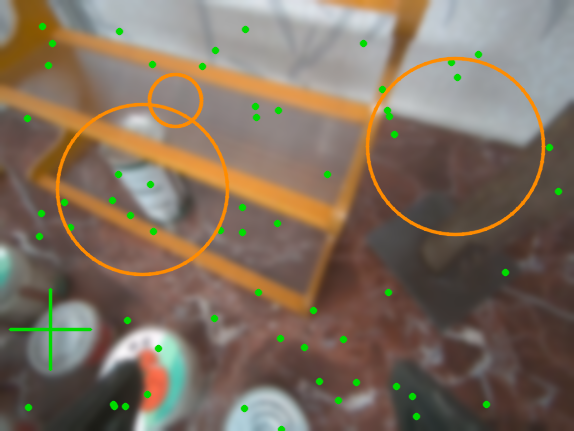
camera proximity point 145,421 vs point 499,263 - point 145,421
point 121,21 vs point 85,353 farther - point 121,21
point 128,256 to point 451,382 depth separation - 6.0 cm
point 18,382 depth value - 29.0 cm
